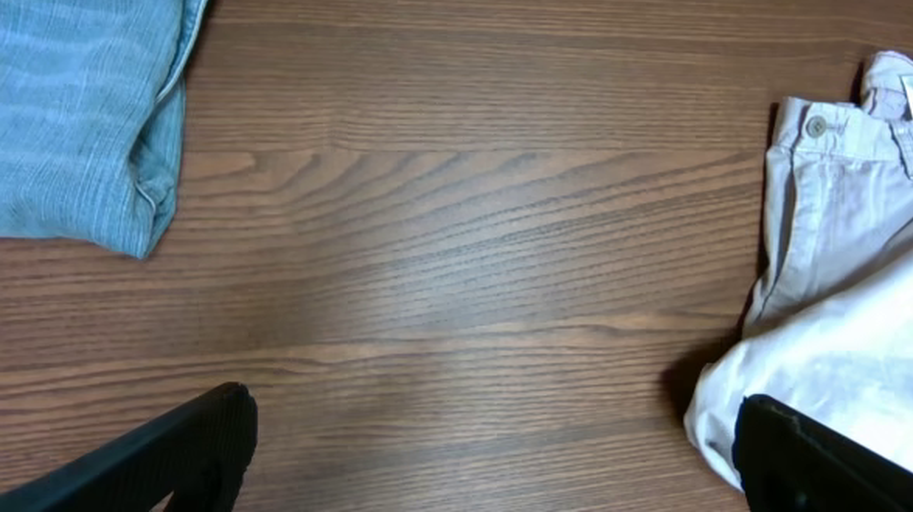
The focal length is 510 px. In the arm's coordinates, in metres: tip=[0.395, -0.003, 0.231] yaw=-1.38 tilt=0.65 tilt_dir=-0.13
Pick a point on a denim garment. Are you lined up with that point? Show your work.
Denim garment: at (101, 13)
Going straight down, the gripper lands at: (409, 342)
Error right in the picture ~ -0.177 m
Error up in the picture ~ 0.180 m
Picture right, in the arm's axes = (cos(yaw), sin(yaw)) = (cos(-1.38), sin(-1.38)) = (0.190, -0.982)
Picture up, in the arm's axes = (-sin(yaw), cos(yaw)) = (0.982, 0.190)
Move = error right * picture right + error up * picture up = -0.177 * (0.190, -0.982) + 0.180 * (0.982, 0.190) = (0.143, 0.208) m
Target = tip + move = (0.395, -0.003) + (0.143, 0.208) = (0.538, 0.205) m
Distance to move = sqrt(0.143**2 + 0.208**2) = 0.252 m
Lined up (within 0.02 m)? 0.252 >= 0.02, so no
